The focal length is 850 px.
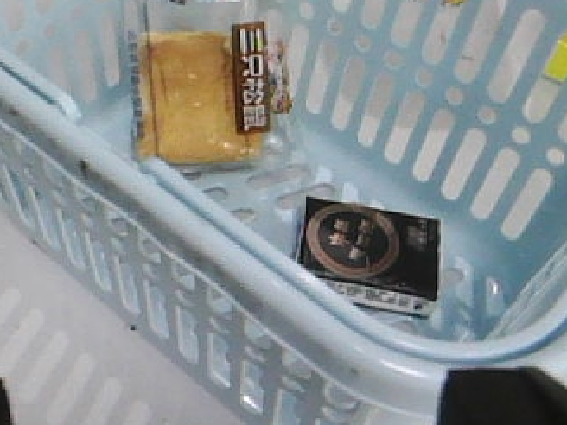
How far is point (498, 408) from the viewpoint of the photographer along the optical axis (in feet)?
0.34

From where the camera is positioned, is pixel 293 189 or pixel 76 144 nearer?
pixel 76 144

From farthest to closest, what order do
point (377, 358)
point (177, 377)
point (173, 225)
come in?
point (177, 377) → point (173, 225) → point (377, 358)

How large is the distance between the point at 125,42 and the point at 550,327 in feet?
1.05

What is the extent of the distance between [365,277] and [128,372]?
0.13 metres

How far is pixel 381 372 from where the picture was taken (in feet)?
0.78

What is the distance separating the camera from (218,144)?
1.546 ft

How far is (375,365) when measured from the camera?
23.9cm

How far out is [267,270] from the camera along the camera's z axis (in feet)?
0.83

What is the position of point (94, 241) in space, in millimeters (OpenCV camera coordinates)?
(-87, 13, 387)

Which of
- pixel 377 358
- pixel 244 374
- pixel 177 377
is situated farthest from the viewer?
pixel 177 377

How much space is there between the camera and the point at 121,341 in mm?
436

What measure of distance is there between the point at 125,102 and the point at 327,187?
0.14 metres

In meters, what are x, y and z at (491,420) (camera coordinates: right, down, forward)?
(0.023, 0.024, 0.100)

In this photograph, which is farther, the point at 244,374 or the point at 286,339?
the point at 244,374

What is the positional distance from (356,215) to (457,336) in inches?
3.19

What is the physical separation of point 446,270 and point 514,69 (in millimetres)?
122

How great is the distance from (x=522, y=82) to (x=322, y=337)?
0.22 m

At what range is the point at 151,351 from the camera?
1.425 feet

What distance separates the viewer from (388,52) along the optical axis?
17.76 inches

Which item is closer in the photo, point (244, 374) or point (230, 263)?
point (230, 263)

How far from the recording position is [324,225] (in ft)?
1.49

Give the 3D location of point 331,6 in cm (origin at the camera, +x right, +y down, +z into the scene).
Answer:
(2.5, -11.0, 45.7)
